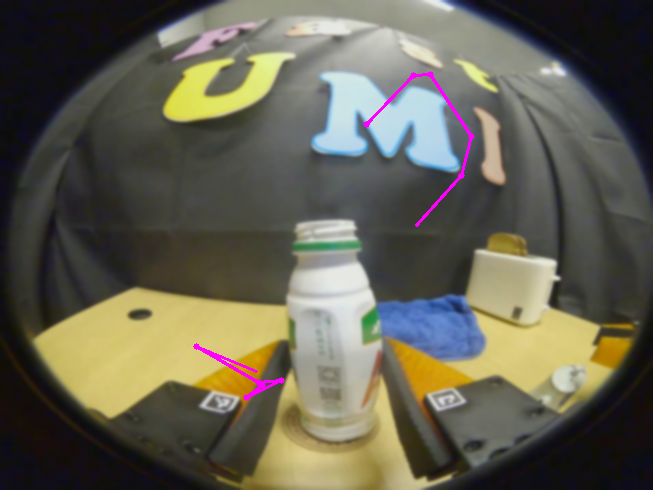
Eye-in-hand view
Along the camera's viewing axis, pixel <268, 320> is 37 centimeters out.
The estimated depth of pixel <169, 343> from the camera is 23 centimeters.
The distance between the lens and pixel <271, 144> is 41 centimeters.
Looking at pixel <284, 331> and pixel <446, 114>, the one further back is pixel <446, 114>.
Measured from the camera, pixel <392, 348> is 12 centimeters away.
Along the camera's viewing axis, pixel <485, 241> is 51 centimeters out.
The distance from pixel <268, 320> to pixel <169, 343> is 19 centimeters.
